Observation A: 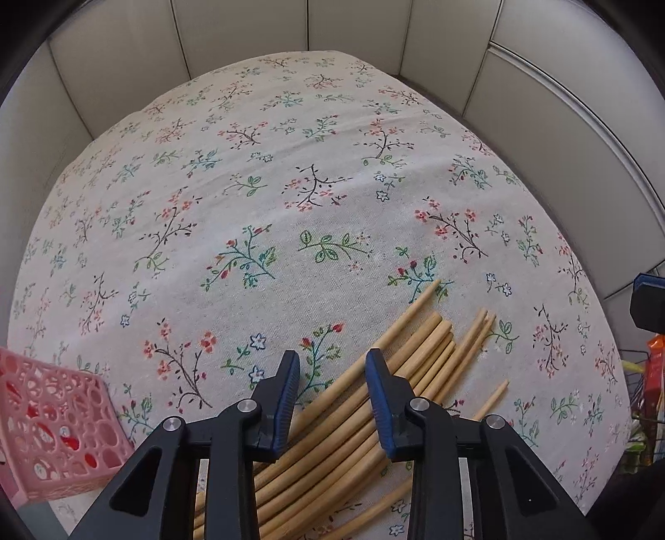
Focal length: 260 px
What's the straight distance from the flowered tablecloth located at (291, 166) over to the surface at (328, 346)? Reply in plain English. The estimated distance from the surface at (328, 346) to the flowered tablecloth located at (291, 166) is 14.5cm.
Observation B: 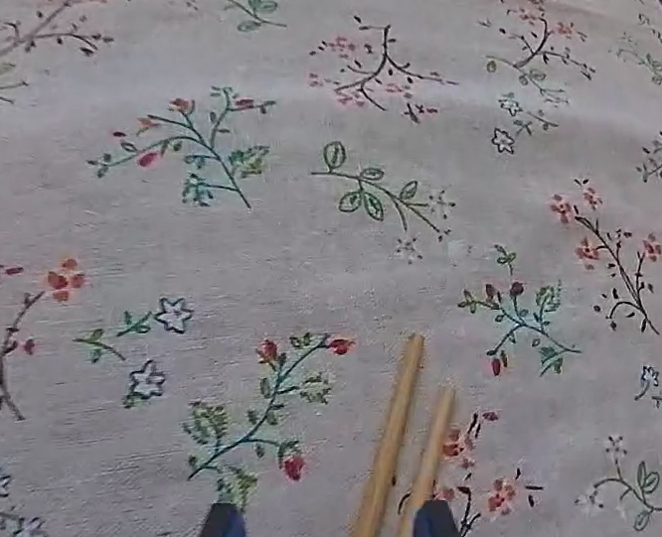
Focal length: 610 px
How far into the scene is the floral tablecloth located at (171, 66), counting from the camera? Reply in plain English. Measured from the camera, the floral tablecloth located at (171, 66) is 18.9cm away.
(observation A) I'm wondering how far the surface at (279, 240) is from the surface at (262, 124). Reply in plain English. The surface at (279, 240) lies at a distance from the surface at (262, 124) of about 15.6cm.
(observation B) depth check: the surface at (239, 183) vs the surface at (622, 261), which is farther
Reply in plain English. When the surface at (239, 183) and the surface at (622, 261) are compared by camera distance, the farther is the surface at (622, 261).
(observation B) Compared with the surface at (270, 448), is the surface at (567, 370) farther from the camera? Yes
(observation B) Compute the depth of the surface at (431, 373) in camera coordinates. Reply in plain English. The scene depth at the surface at (431, 373) is 16.7cm.
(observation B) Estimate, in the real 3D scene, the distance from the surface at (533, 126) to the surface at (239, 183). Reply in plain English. Straight-line distance, the surface at (533, 126) to the surface at (239, 183): 11.6cm.
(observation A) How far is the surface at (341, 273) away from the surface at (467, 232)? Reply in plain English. Between the surface at (341, 273) and the surface at (467, 232), the distance is 10.1cm.
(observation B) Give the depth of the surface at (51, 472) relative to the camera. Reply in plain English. From the lens, the surface at (51, 472) is about 12.8cm away.
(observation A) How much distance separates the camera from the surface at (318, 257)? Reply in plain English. The surface at (318, 257) lies at roughly 15.5cm from the camera.
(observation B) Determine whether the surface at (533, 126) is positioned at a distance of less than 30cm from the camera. Yes
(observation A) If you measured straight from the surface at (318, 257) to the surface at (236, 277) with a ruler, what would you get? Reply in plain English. Going straight from the surface at (318, 257) to the surface at (236, 277) covers 5.2cm.
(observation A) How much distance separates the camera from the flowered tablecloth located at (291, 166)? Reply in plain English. The camera sees the flowered tablecloth located at (291, 166) at a depth of 18.9cm.
